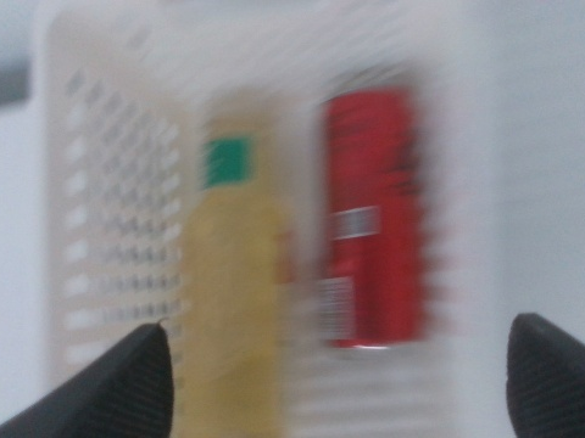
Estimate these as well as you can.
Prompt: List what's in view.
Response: white perforated basket, yellow bottle-like item, red item, two dark gripper fingers

Prompt: In this photo, does the point seen at column 372, row 219 lie less than 20 cm from the point the shot was taken from? (Y/N)
Response: N.

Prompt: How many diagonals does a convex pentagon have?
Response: A convex pentagon has five diagonals.

Prompt: Say the depth of the yellow tea bottle seen at column 229, row 268.
Response: 31.5 cm.

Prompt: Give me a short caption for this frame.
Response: Blurry wrist-cam view into a white basket

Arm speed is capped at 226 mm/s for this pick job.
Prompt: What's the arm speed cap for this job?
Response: The arm speed is capped at 226 mm/s.

Prompt: Any idea how far the point seen at column 372, row 219 is from the yellow tea bottle seen at column 229, row 268?
Response: 8.5 cm.

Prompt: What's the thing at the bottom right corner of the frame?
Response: a dark gripper fingertip

